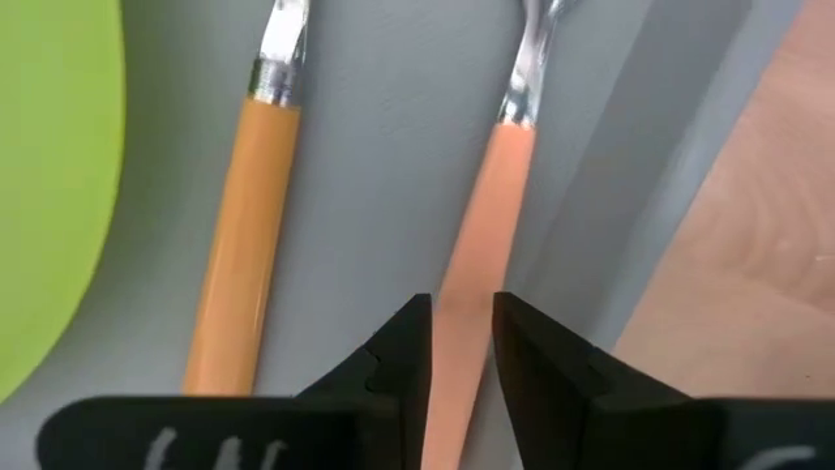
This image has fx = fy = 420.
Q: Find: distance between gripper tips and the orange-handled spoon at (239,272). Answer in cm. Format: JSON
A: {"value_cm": 5.8}
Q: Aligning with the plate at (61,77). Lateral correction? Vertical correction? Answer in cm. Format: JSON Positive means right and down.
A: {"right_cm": -9.5, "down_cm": -5.6}
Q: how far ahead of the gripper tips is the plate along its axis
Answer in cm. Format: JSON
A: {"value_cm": 1.0}
